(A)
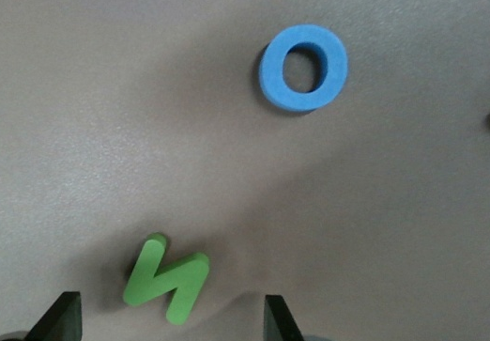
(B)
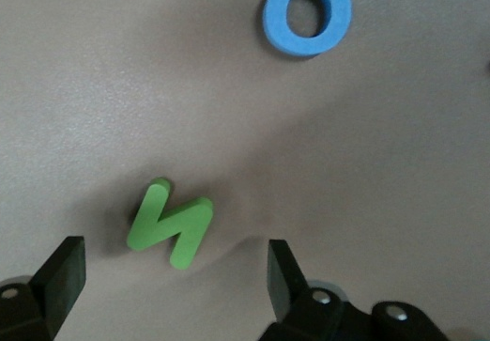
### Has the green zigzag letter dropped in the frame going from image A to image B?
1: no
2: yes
1

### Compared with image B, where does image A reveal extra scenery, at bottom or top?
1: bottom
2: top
2

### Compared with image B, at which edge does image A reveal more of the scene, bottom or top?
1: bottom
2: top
2

